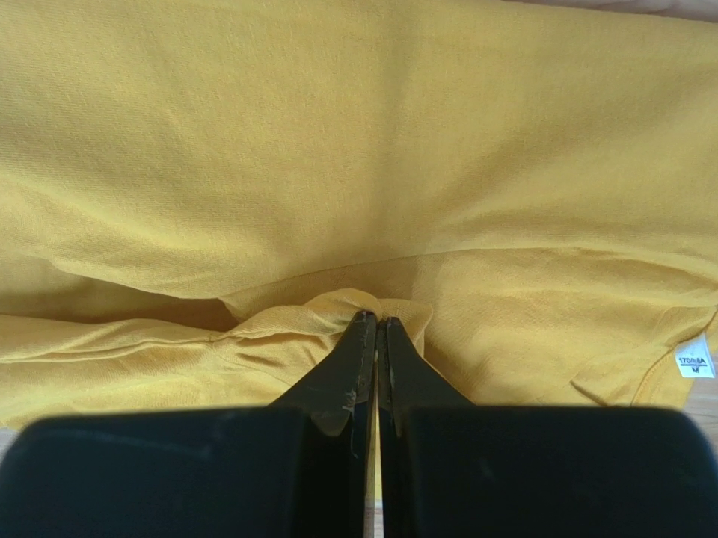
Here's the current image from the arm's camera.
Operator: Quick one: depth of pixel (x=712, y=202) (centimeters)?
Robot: 16.3 cm
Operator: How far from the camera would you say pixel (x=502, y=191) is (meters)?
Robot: 0.160 m
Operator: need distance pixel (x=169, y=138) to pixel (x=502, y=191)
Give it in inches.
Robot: 4.1 in
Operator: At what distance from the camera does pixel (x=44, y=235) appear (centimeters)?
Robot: 16.1 cm
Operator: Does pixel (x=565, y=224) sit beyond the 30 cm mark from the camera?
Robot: No
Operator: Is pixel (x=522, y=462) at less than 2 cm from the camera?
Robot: No
